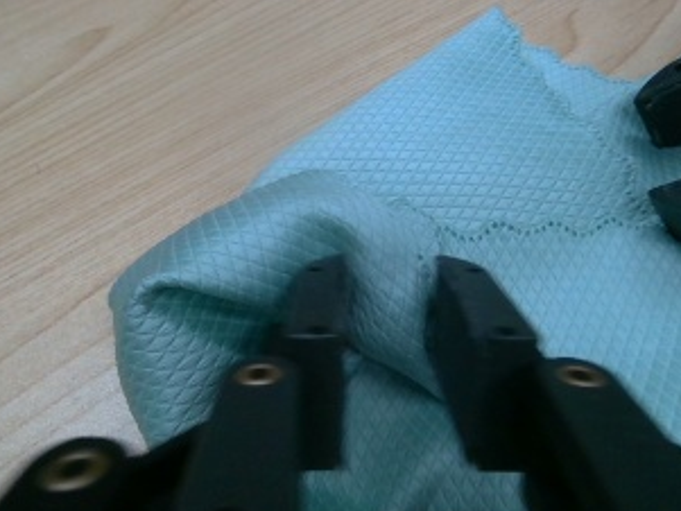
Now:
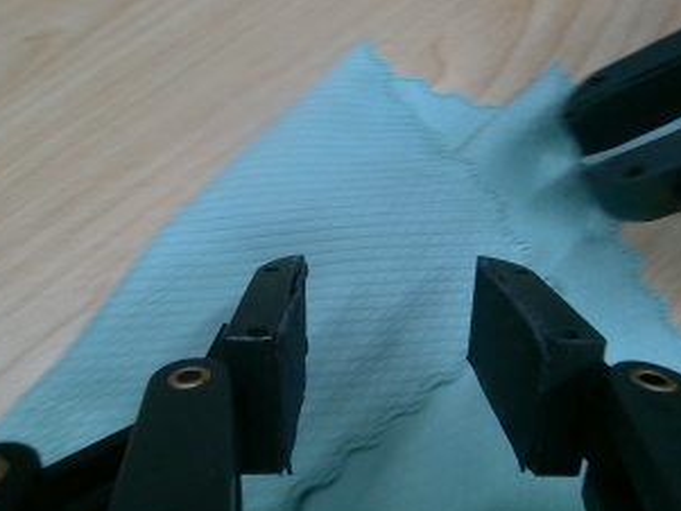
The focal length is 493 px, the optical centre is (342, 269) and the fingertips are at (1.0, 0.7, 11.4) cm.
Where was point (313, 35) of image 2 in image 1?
[443, 0]
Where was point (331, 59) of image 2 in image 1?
[459, 24]
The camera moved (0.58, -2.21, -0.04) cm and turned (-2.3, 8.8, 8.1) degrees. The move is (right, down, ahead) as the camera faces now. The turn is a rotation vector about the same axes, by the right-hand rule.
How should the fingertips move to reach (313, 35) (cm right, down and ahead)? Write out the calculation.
Match in image 1: (443, 0)
Lens distortion: small
Corrected for the turn = (443, 0) rotated by (2.3, -8.8, -8.1) degrees = (327, -29)
Disparity in y = -29 - 35 = -64 px
Pixels from centre = -29 - 269 = -298 px
Depth = (focal length * move down - pixels from centre * move ahead) / disparity = (493 * (-2.21) - (-298) * (-0.04)) / (-64) = (-1089.53 - 11.92) / (-64) = -1101.45 / (-64) = 17.2 cm
Right of the camera = (x - centre x) * depth / focal length = (313 - 342) * 17.2 / 493 = -1.0 cm
Down from the camera = (y - centre y) * depth / focal length = (35 - 269) * 17.2 / 493 = -8.2 cm
From the fingertips = (right, down, depth) - fingertips = (-1.0, -8.2, 17.2) - (1.0, 0.7, 11.4) = (-2.0, -8.9, 5.8) cm
Between the fingers? no
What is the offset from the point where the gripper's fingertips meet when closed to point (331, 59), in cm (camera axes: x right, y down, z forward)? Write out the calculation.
Match in image 1: (459, 24)
Lens distortion: small
Corrected for the turn = (459, 24) rotated by (2.3, -8.8, -8.1) degrees = (346, -5)
Disparity in y = -5 - 59 = -64 px
Pixels from centre = -5 - 269 = -274 px
Depth = (focal length * move down - pixels from centre * move ahead) / disparity = (493 * (-2.21) - (-274) * (-0.04)) / (-64) = (-1089.53 - 10.96) / (-64) = -1100.49 / (-64) = 17.2 cm
Right of the camera = (x - centre x) * depth / focal length = (331 - 342) * 17.2 / 493 = -0.4 cm
Down from the camera = (y - centre y) * depth / focal length = (59 - 269) * 17.2 / 493 = -7.3 cm
From the fingertips = (right, down, depth) - fingertips = (-0.4, -7.3, 17.2) - (1.0, 0.7, 11.4) = (-1.4, -8.0, 5.8) cm
Between the fingers? no
